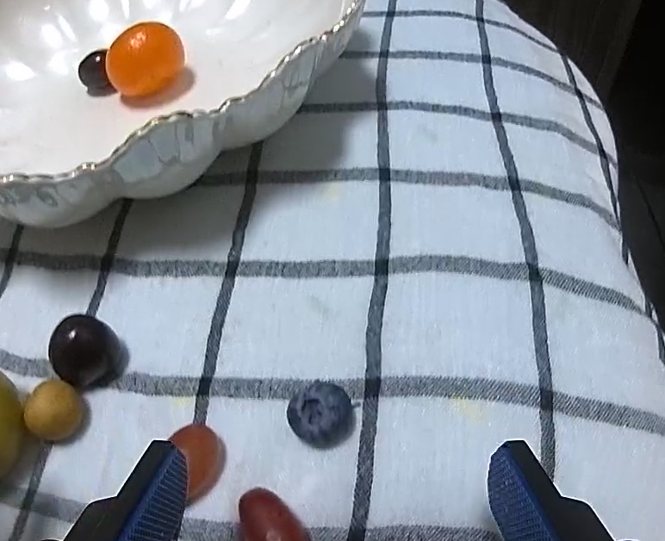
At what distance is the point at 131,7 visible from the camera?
33.1cm

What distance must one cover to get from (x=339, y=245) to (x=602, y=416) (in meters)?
0.123

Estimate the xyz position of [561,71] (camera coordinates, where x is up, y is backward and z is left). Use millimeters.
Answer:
(127, -296, -143)

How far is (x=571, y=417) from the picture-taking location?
16.5cm

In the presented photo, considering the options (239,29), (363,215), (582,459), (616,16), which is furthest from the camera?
(616,16)

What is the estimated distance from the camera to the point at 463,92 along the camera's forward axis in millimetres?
278

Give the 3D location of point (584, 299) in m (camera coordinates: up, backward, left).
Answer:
(-0.010, -0.192, -0.099)

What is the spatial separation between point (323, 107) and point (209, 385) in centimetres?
16.1

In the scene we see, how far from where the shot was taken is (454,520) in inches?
5.91

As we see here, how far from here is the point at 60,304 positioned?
0.688 ft

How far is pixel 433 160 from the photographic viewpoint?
24.5 centimetres

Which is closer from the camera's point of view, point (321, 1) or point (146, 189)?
point (146, 189)

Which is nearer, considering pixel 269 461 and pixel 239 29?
pixel 269 461

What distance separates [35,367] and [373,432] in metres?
0.139

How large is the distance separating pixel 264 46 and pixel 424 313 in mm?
198

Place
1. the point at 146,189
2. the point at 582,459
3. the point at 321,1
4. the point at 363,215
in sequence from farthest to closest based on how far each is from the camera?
the point at 321,1
the point at 363,215
the point at 146,189
the point at 582,459

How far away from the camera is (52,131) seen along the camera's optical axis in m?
0.271

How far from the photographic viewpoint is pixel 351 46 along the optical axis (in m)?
0.310

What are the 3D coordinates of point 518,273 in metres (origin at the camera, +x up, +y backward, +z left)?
(-0.001, -0.201, -0.073)

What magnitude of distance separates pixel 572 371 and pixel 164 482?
0.144 metres

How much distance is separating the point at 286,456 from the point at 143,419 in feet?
0.180

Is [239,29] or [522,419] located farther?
[239,29]

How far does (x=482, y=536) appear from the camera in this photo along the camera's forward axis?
0.146 metres
